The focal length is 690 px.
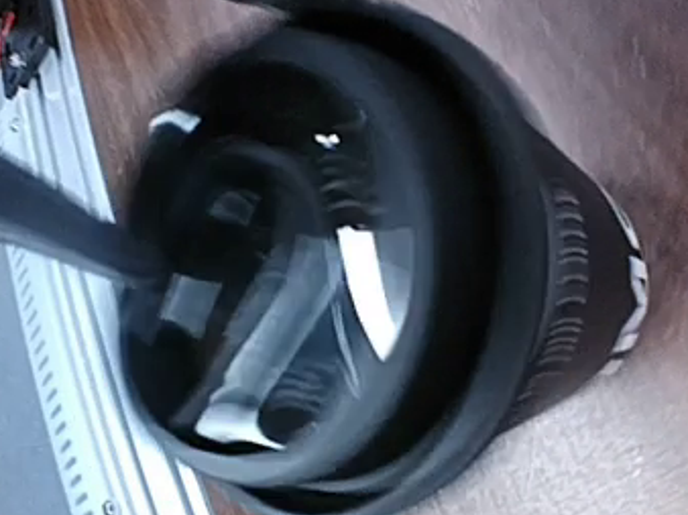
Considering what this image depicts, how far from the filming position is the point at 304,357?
0.097m

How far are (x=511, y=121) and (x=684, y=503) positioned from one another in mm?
135

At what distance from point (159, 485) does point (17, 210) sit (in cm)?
25.8

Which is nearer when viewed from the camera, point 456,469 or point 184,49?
point 456,469

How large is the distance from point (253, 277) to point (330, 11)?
45mm

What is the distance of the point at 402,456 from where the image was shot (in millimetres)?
93

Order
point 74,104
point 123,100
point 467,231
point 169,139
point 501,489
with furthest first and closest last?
point 74,104 > point 123,100 > point 501,489 > point 169,139 > point 467,231

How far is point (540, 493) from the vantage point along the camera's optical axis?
0.196m

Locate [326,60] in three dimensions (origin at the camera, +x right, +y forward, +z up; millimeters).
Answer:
(-2, 97, 28)

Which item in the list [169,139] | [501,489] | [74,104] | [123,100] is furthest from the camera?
[74,104]

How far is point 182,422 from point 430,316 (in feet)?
0.153

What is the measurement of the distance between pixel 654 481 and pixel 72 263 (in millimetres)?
160

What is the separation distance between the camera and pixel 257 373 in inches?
4.00

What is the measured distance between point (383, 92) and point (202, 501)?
0.832ft

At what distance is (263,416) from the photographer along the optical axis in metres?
0.100

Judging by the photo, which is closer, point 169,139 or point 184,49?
point 169,139

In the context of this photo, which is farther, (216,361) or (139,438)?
(139,438)

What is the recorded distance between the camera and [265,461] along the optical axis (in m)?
0.097

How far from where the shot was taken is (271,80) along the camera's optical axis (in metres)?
0.102

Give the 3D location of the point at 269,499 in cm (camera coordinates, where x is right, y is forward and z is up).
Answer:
(-1.2, 10.4, -3.8)

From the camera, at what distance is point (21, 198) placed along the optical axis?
0.092m

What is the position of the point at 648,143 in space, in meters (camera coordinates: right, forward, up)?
(0.086, 0.183, 0.033)

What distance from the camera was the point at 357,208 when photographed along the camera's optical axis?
9.2 centimetres
